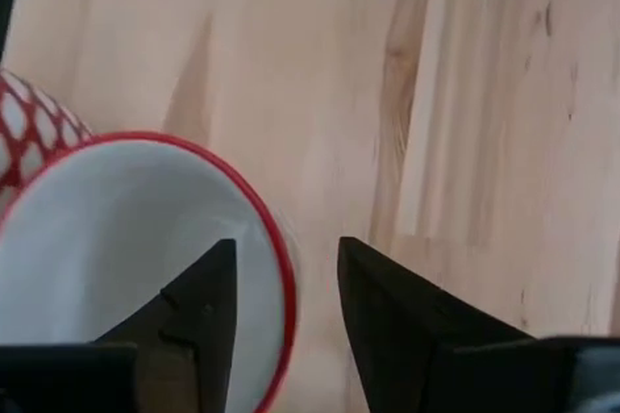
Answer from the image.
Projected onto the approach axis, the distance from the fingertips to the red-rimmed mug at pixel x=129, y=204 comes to 3 centimetres.
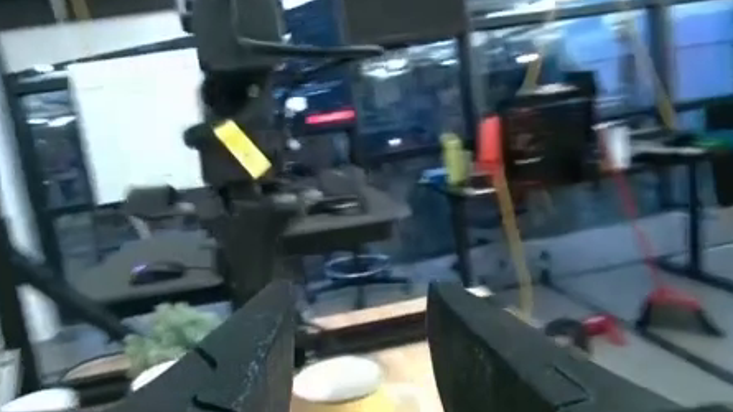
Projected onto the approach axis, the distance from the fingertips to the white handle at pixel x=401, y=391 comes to 32 centimetres.
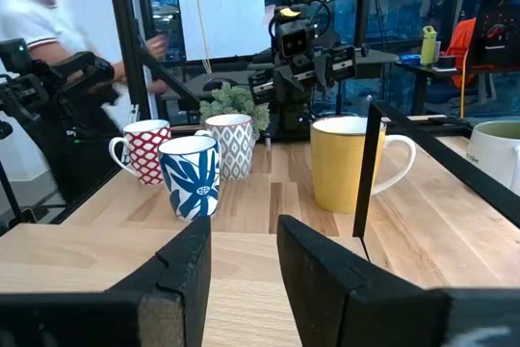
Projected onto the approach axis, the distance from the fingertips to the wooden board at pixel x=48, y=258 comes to 17 centimetres.
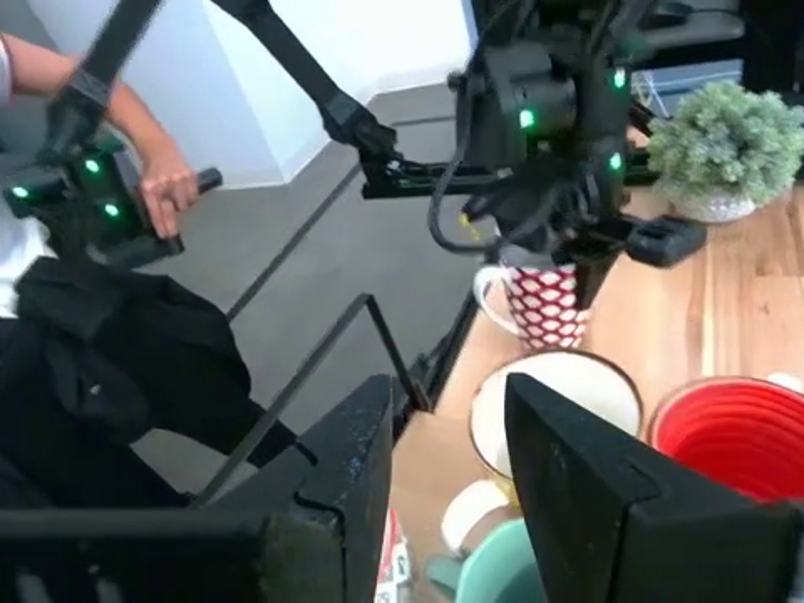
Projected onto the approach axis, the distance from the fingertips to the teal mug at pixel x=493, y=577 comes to 11 centimetres.
